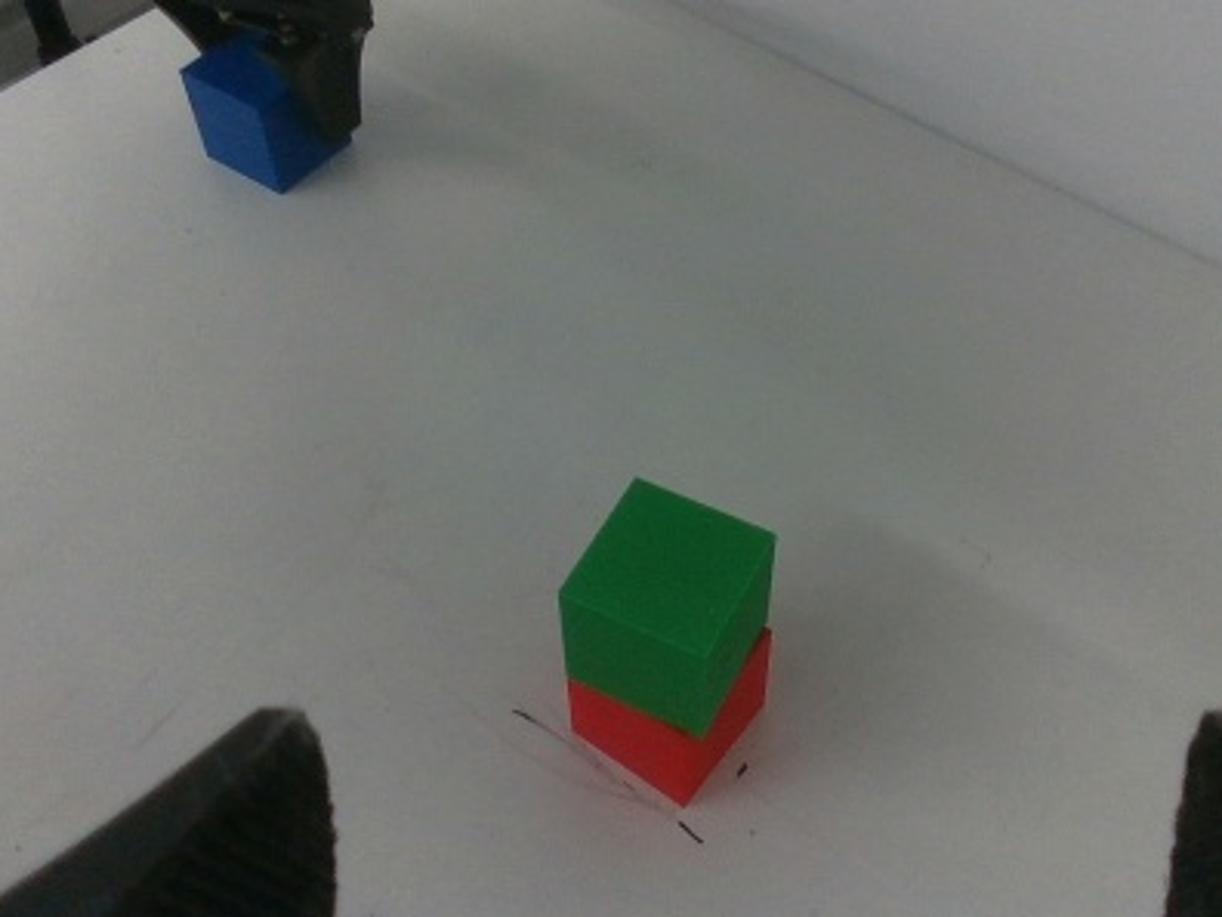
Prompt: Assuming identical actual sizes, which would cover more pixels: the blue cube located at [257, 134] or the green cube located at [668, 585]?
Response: The green cube.

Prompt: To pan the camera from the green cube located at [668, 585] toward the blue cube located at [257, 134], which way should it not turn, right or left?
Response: Right.

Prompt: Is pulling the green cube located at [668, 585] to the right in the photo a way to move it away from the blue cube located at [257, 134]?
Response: Yes.

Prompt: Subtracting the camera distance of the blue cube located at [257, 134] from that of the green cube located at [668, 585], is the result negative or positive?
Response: Negative.

